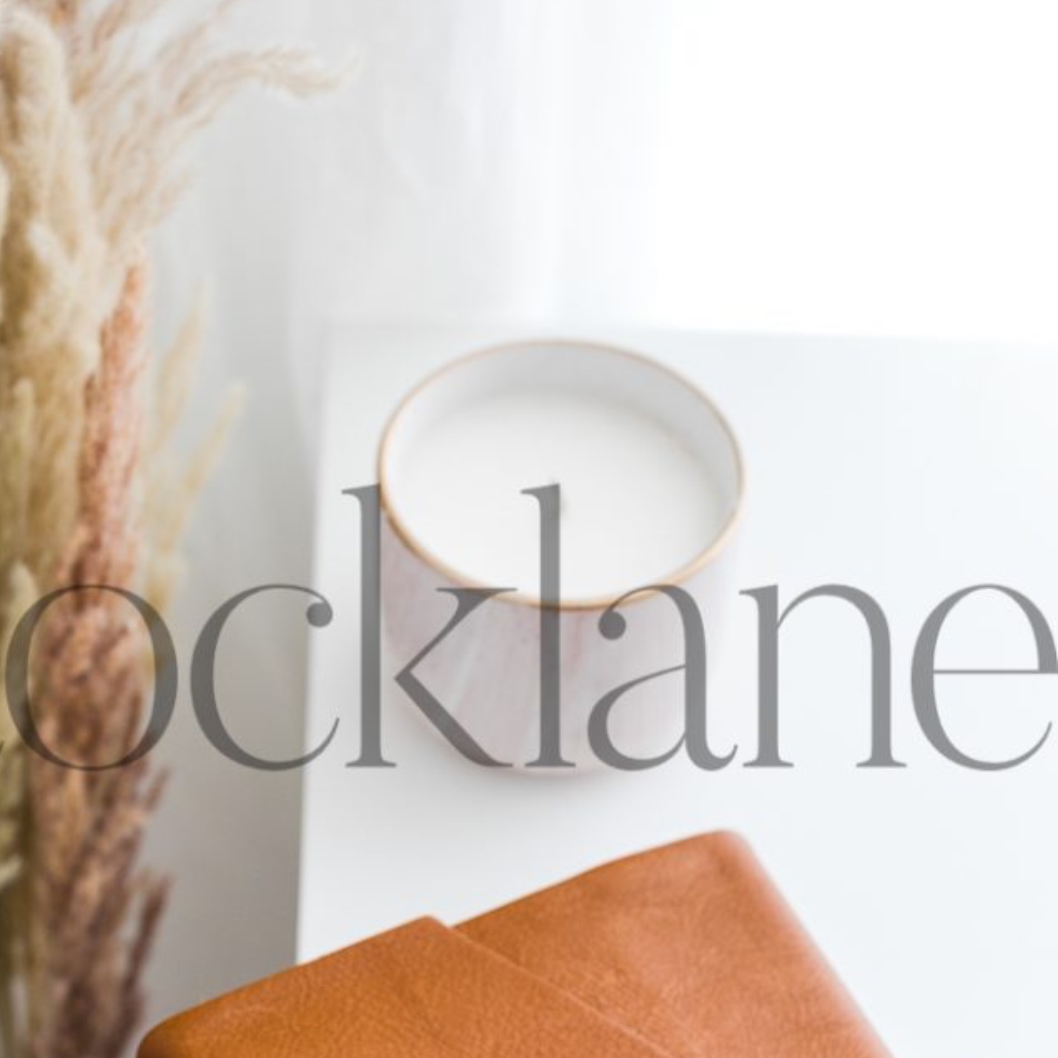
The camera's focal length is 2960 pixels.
Operator: How much jaw opening does the candle jar at (554, 551) require?
Robot: 3.1 inches
Operator: Report the depth value at the candle jar at (554, 551).
Robot: 26.6 inches
